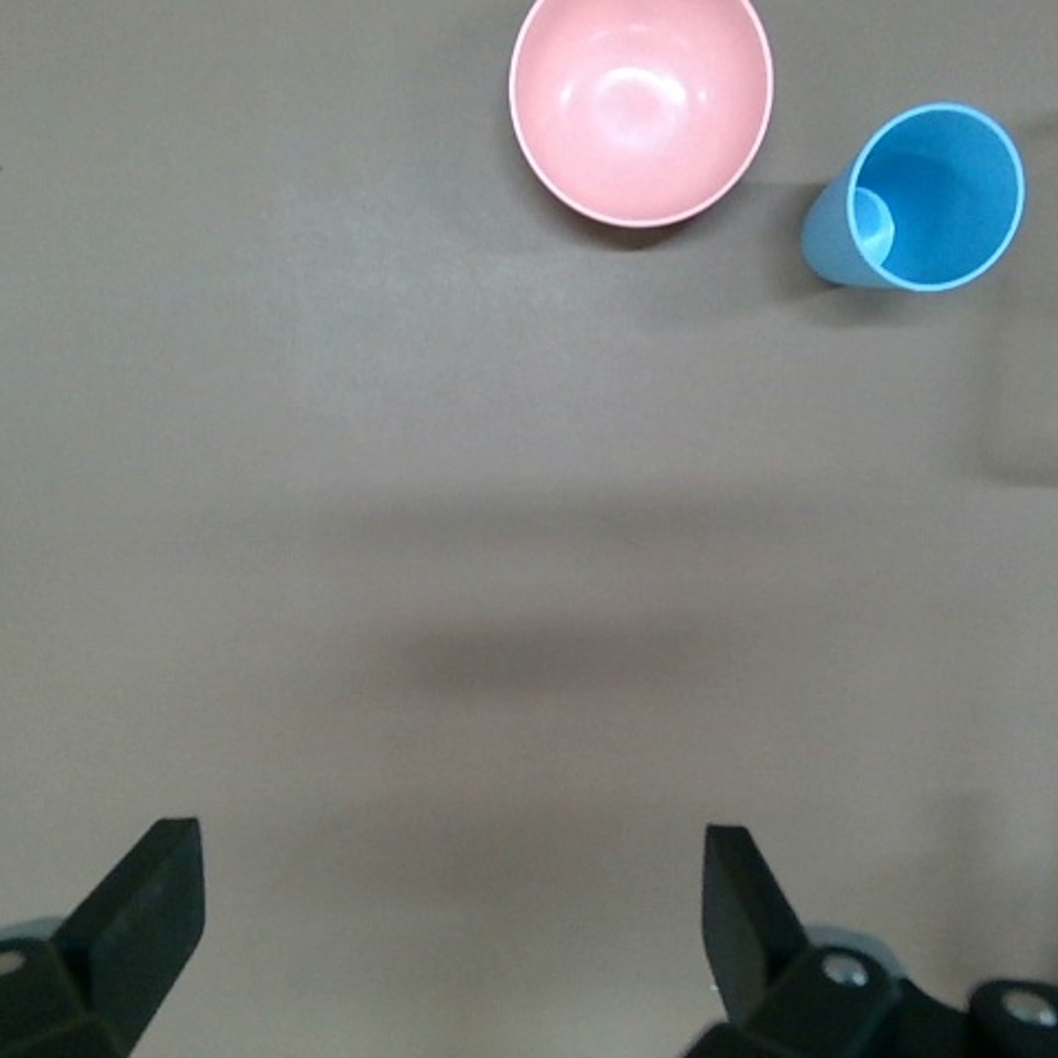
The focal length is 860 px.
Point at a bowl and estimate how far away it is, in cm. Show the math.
Pixel: (640, 98)
Edges: (512, 113), (768, 113)
Size in the image = 768 - 512 = 256 px
True size ~ 13.2 cm
Depth = focal length * true size / size in the image = 860 * 13.2 / 256 = 44.3 cm
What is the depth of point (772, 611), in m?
0.537
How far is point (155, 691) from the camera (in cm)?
54.3
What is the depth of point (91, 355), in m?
0.505
